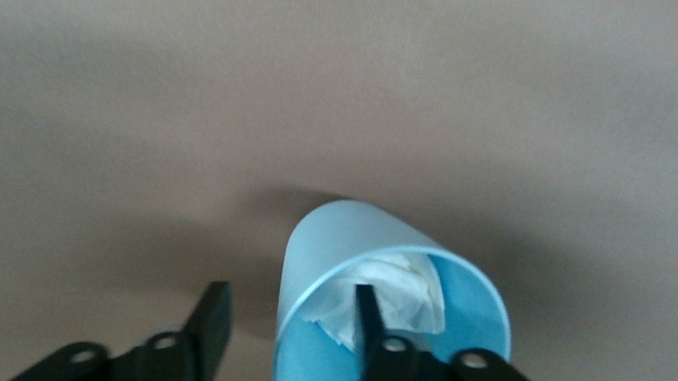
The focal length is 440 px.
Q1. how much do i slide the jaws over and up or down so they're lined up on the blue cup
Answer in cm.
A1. right by 1.0 centimetres, down by 2.0 centimetres

